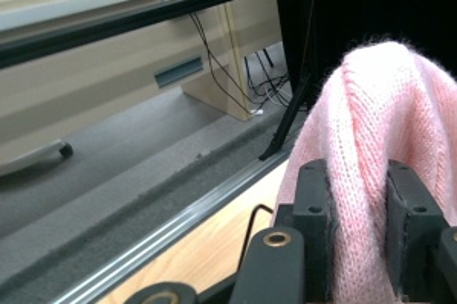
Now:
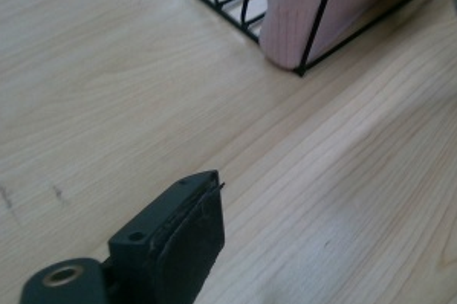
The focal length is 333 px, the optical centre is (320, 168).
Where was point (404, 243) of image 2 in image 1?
out of view
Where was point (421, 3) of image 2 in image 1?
out of view
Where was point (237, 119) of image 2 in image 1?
out of view
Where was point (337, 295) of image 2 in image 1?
out of view
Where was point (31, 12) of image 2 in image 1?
out of view
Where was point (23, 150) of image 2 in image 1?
out of view
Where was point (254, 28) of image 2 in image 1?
out of view
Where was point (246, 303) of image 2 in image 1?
out of view
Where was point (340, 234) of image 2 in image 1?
out of view
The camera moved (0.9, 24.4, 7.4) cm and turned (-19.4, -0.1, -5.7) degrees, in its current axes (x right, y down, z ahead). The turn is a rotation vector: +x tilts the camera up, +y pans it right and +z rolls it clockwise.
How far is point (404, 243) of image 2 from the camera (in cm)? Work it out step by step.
In image 1: out of view, so can't triangulate
Estimated depth ≈ 16.8 cm
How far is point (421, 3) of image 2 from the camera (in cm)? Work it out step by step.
In image 1: out of view, so can't triangulate
Estimated depth ≈ 26.6 cm
